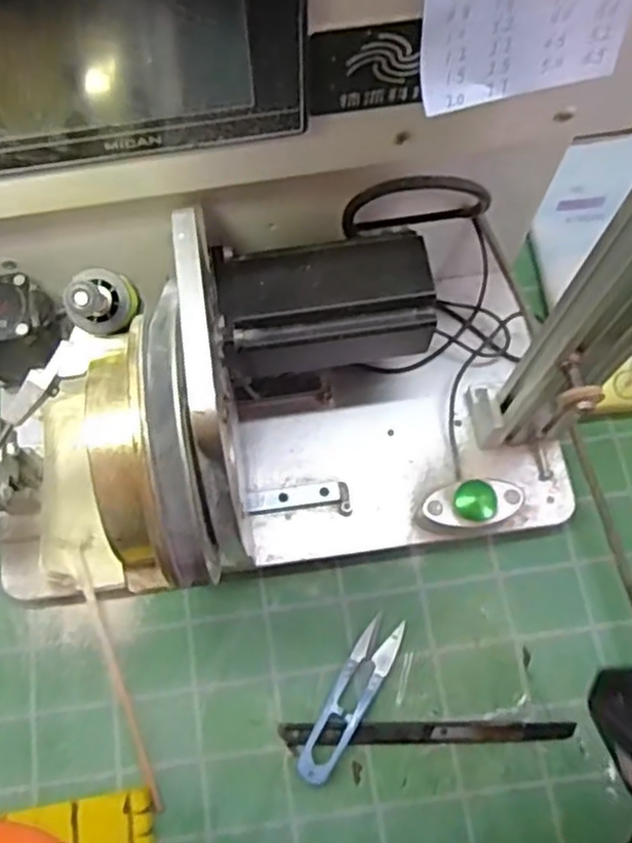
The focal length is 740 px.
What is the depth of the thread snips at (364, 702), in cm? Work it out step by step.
Endpoints: (401, 621), (311, 785)
Physical span ≈ 10.8 cm
Span in pixels = √((401 - 311)² + (785 - 621)²) = 187 px
Distance from the camera = focal length × physical span / span in pixels = 740 × 10.8 / 187 = 42.7 cm
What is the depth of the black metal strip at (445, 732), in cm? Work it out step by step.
Endpoints: (279, 734), (576, 729)
Physical span ≈ 17.0 cm
Span in pixels = √((576 - 279)² + (734 - 729)²) = 297 px
Distance from the camera = focal length × physical span / span in pixels = 740 × 17.0 / 297 = 42.4 cm
